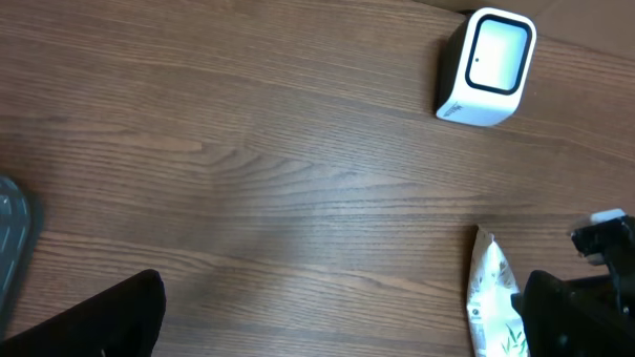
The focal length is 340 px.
Q1. Is the white Pantene tube within a radius of 20 centimeters around the gripper fingertips?
A1. No

